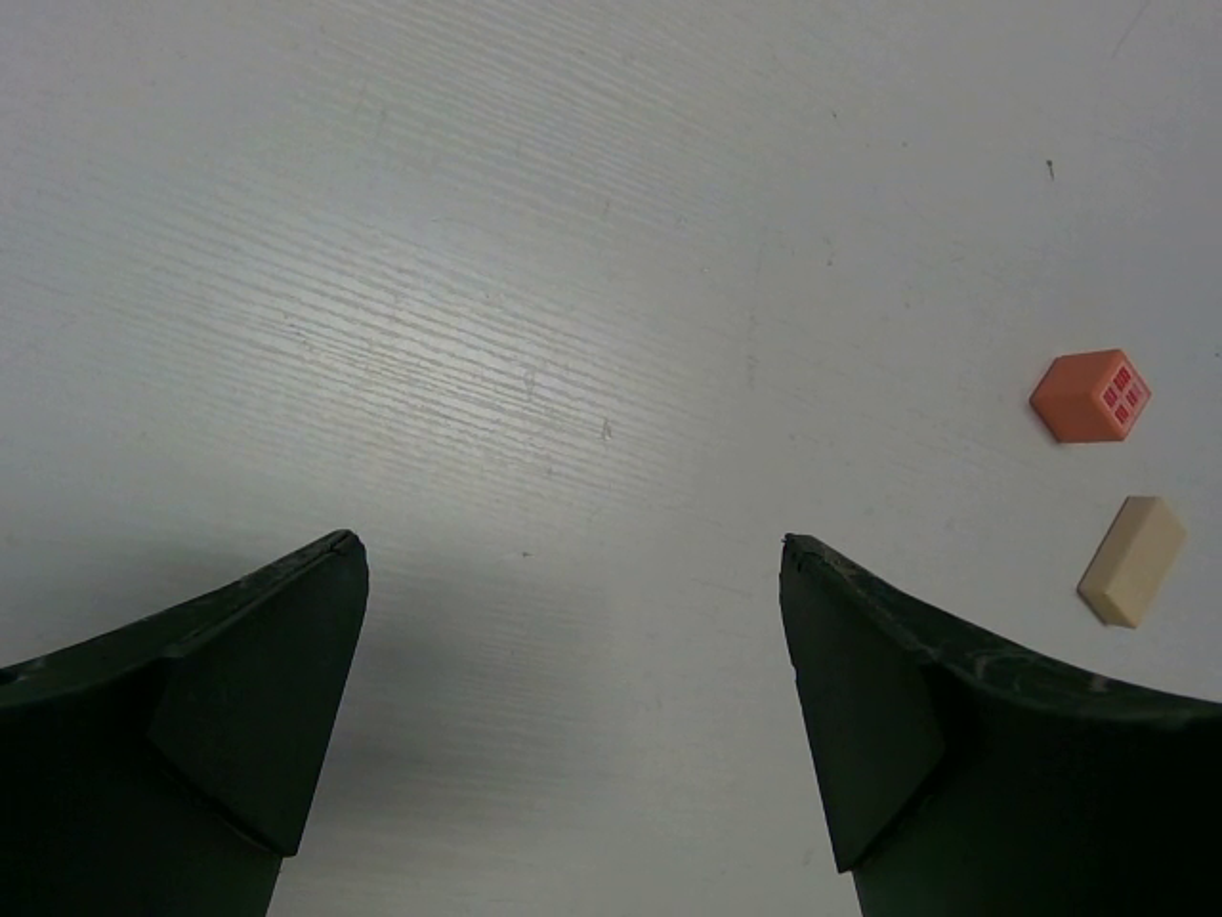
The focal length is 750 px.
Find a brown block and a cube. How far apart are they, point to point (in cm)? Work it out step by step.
Brown block: pixel (1121, 581), depth ~ 34.9 cm
Cube: pixel (1093, 396), depth ~ 32.0 cm
Difference in the image plane ~ 9.1 cm
Depth difference = 34.9 - 32.0 = 2.9 cm
Distance = sqrt(difference in the image plane**2 + depth difference**2) = sqrt(9.1**2 + 2.9**2) = 9.6 cm
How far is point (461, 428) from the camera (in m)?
0.248
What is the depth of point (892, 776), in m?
0.093
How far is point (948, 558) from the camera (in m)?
0.327
